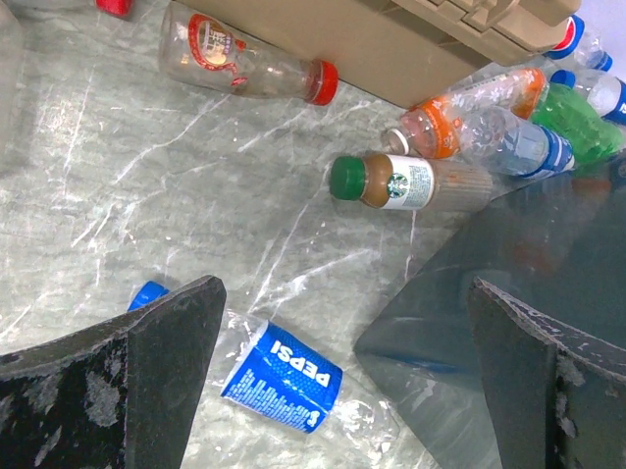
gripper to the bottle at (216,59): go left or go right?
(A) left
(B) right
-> (A) left
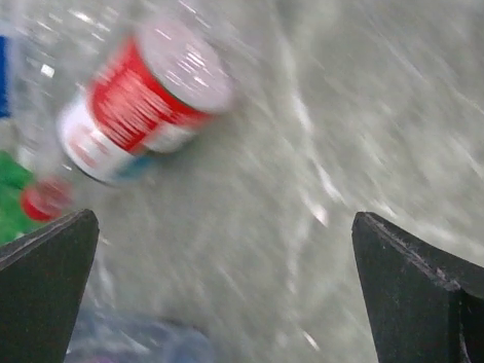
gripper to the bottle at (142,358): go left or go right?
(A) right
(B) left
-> (B) left
